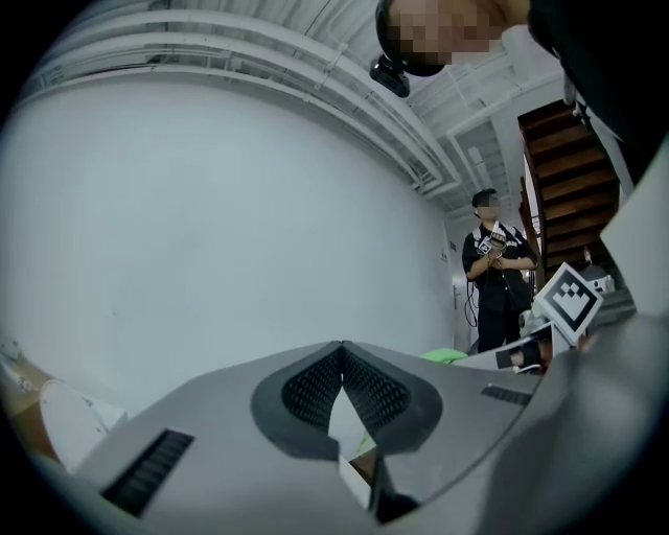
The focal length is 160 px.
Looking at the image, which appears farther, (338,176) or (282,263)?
(338,176)

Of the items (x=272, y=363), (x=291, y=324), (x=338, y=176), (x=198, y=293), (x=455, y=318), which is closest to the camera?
(x=272, y=363)

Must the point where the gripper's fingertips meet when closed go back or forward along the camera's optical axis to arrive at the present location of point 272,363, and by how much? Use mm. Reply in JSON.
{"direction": "back", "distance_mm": 34}

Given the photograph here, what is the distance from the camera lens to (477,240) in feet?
3.04

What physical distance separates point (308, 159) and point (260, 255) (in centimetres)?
70.8

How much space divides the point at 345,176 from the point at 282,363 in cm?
121.4

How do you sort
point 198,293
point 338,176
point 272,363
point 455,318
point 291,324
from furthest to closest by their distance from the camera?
point 455,318, point 338,176, point 291,324, point 198,293, point 272,363

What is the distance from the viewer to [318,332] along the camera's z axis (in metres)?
0.73

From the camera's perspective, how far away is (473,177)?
137.8cm

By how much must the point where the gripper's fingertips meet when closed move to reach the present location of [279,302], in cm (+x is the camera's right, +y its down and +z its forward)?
(-25.9, 10.5, 55.2)

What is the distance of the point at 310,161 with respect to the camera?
0.90 meters

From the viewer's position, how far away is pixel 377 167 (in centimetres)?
133.3

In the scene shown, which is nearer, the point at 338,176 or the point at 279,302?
the point at 279,302

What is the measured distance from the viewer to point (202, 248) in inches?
20.49

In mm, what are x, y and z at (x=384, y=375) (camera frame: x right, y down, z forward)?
(24, 54, 67)

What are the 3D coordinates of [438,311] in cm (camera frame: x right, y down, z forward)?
(109.7, 49.0, 149.3)

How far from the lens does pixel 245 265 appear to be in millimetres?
609

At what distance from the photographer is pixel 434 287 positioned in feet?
4.96

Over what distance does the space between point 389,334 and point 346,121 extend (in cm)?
165.9

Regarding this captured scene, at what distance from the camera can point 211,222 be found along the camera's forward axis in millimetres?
553

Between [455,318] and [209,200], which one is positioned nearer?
[209,200]

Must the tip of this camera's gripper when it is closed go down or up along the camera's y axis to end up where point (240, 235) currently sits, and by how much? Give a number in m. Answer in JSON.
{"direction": "up", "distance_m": 0.188}

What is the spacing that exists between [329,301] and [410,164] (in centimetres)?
175.7

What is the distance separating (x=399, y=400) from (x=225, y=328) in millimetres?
684

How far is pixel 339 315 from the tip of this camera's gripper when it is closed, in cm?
73.6

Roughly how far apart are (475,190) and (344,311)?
261.8 centimetres

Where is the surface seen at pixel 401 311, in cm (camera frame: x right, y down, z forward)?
(49.5, 34.5, 112.1)
